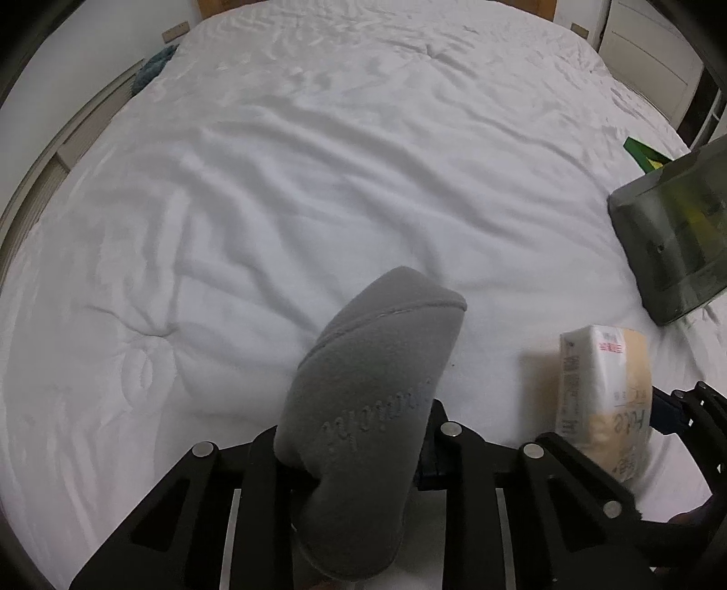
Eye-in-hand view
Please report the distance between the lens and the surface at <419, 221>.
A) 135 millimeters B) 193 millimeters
A) 135 millimeters
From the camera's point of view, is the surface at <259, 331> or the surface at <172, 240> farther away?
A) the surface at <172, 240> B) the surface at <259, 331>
A) the surface at <172, 240>
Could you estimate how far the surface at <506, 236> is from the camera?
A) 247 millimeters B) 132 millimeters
B) 132 millimeters
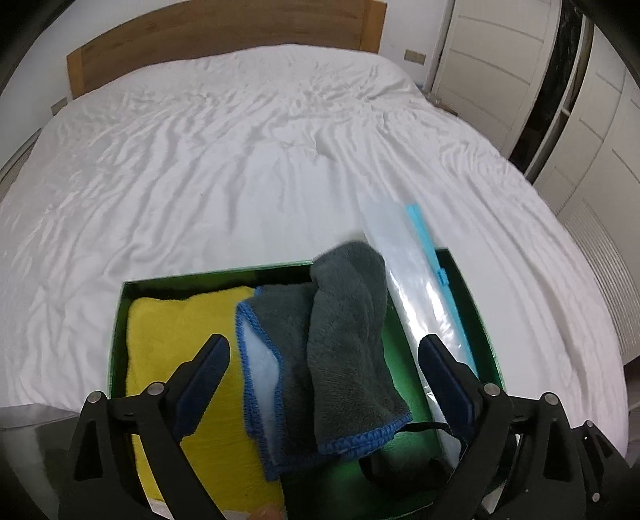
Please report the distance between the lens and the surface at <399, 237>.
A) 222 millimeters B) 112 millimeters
A) 222 millimeters
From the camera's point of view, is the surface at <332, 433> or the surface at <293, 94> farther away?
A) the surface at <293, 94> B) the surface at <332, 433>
A) the surface at <293, 94>
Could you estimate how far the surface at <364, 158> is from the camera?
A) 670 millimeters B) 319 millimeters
B) 319 millimeters
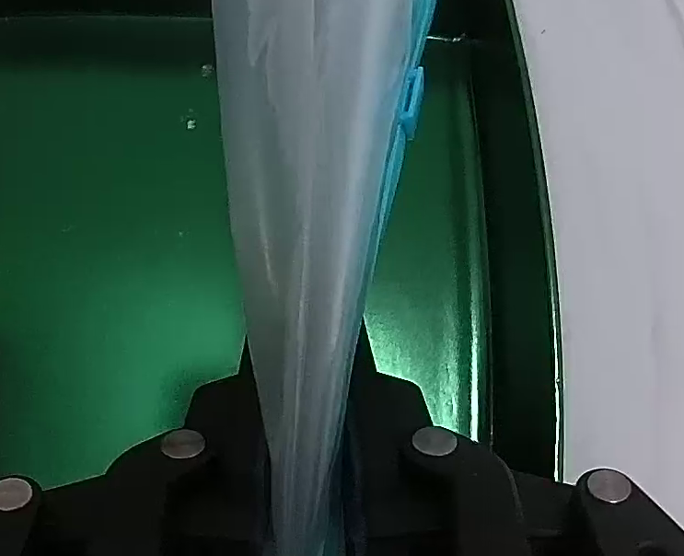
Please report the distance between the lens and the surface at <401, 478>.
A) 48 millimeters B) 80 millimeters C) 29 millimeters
B) 80 millimeters
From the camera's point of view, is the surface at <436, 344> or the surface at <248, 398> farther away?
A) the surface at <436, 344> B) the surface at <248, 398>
A) the surface at <436, 344>
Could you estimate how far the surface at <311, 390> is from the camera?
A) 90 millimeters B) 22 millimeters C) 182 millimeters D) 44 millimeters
A) 90 millimeters
